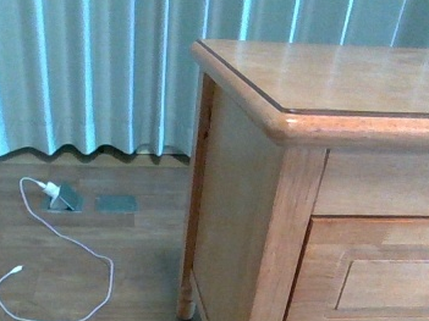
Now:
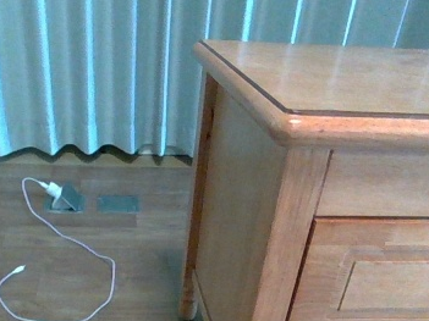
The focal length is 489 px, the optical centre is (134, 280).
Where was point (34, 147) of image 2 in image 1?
[32, 147]
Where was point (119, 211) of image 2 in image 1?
[117, 211]
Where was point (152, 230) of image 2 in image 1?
[150, 229]
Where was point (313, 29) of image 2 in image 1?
[311, 29]
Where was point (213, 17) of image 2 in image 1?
[210, 17]
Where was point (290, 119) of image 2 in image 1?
[287, 118]
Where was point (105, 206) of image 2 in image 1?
[103, 206]
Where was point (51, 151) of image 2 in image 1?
[49, 151]
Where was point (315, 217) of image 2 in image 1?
[312, 216]
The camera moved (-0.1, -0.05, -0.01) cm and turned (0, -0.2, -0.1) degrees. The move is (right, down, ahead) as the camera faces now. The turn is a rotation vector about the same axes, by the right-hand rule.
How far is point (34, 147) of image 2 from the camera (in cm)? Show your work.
Match in image 1: (32, 147)
Lens distortion: small
Corrected for the turn = (32, 147) rotated by (0, 0.2, 0.1) degrees = (34, 147)
Parallax in x = 34 - 34 = 0 px, too small to triangulate
Depth by eye: about 175.1 cm
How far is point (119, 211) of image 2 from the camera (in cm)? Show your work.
Match in image 1: (117, 211)
Lens distortion: small
Corrected for the turn = (117, 211) rotated by (0, 0.2, 0.1) degrees = (119, 211)
Parallax in x = 119 - 119 = 0 px, too small to triangulate
Depth by eye: about 141.6 cm
